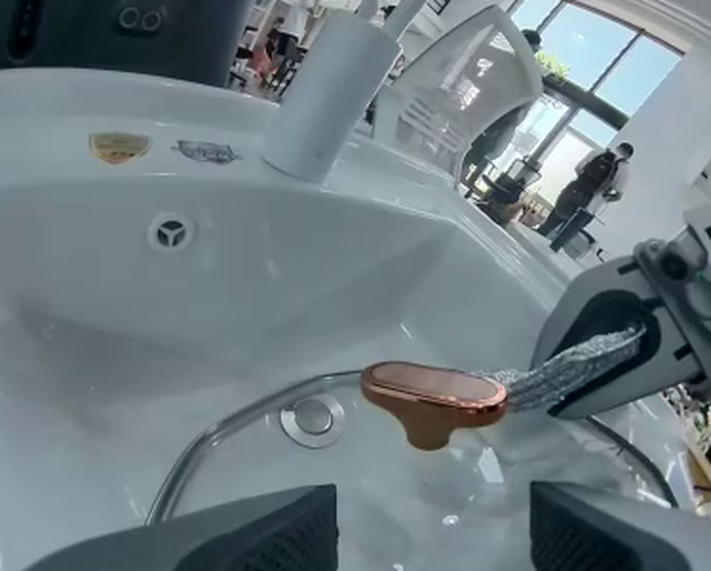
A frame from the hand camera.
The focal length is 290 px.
The estimated depth of the point at (660, 214) from the camera is 254.2 cm.
Of the two, the tall white curved faucet at (326, 103) and the point at (445, 396), the one nearest the camera is the point at (445, 396).
From where the picture was taken, the point at (333, 419) is about 25.8 cm away.
Looking through the camera, the point at (291, 446) is about 22.5 cm away.
Measured in 3D, the distance from the point at (660, 214) to the tall white curved faucet at (326, 103) is 482.5 cm.
